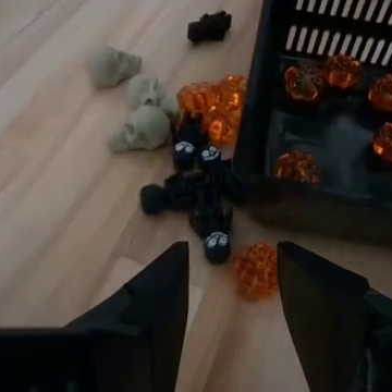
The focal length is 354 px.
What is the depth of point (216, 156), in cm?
17.9
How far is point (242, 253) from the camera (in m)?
0.161
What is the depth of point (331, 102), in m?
0.217
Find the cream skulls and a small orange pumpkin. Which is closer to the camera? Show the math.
Cream skulls: pixel (135, 114), depth ≈ 18.3 cm
Small orange pumpkin: pixel (256, 270), depth ≈ 15.3 cm
Compare the depths: 15.3 < 18.3
Closer: small orange pumpkin
